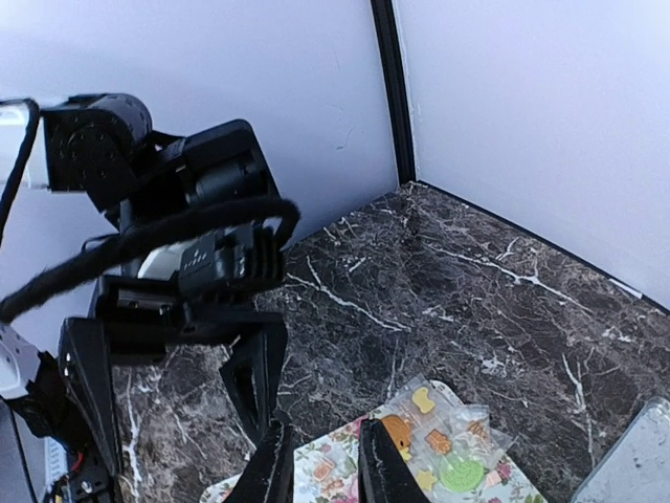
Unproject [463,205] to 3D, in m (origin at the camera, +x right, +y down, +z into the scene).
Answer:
(0.258, -0.086, 0.634)

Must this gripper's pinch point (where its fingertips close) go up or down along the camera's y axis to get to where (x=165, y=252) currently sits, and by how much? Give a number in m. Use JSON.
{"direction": "up", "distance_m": 0.052}

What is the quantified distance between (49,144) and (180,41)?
0.365m

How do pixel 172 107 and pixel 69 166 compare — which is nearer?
pixel 69 166

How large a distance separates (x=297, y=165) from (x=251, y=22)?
0.881ft

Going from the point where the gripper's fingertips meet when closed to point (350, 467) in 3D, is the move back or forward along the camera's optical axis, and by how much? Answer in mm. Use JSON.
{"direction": "back", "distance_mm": 25}

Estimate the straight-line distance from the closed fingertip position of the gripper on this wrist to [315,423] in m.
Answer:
0.310

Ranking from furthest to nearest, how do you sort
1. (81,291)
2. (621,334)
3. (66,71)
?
(81,291), (66,71), (621,334)

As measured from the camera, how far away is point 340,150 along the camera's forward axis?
2.226 feet

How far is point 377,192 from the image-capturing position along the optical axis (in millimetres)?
775

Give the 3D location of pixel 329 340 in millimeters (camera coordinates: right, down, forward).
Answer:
(5, 115, 463)

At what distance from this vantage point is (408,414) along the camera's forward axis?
1.119 feet

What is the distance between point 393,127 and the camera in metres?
0.719

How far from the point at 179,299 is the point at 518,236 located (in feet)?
1.747

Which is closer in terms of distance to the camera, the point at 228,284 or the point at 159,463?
the point at 228,284

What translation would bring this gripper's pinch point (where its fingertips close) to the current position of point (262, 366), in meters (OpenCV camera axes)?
(-0.039, 0.018, 0.116)

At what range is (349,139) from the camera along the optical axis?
680 millimetres

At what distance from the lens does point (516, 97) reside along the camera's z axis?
0.462 metres

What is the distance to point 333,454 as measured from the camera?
0.074 meters

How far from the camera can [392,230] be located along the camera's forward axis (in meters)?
0.621

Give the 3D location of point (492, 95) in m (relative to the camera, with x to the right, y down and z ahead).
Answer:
(0.270, -0.252, 0.499)

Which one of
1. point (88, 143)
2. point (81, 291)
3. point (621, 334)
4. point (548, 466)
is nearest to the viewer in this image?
point (88, 143)

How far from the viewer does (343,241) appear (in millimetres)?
623

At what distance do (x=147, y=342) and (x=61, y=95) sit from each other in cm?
42.2

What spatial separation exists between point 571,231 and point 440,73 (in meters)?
0.353

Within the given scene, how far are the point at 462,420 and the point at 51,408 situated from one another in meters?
0.457
